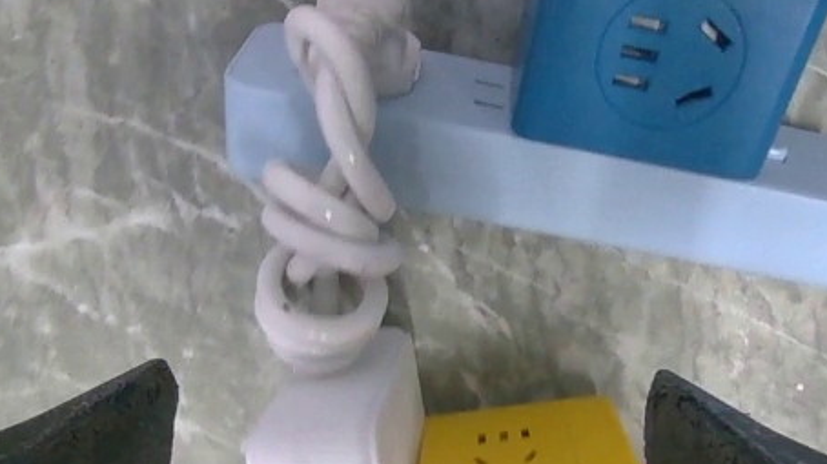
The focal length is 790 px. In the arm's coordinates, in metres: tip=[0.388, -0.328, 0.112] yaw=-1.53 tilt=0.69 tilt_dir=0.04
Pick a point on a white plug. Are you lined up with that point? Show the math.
White plug: pixel (334, 439)
Spot straight below the gripper: (424, 286)
Offset right in the picture ≈ -0.018 m
Offset up in the picture ≈ -0.019 m
Picture right, in the arm's axes = (cos(yaw), sin(yaw)) = (cos(-1.53), sin(-1.53)) = (0.041, -0.999)
Picture up, in the arm's axes = (-sin(yaw), cos(yaw)) = (0.999, 0.041)
Move = offset right · picture right + offset up · picture up = -0.018 · (0.041, -0.999) + (-0.019) · (0.999, 0.041) = (-0.020, 0.017) m
Goal = tip + move = (0.388, -0.328) + (-0.020, 0.017) = (0.368, -0.311) m
Length of the move = √((-0.020)² + 0.017²) = 0.026 m
Lined up (within 0.02 m)? 0.026 ≥ 0.02, so no
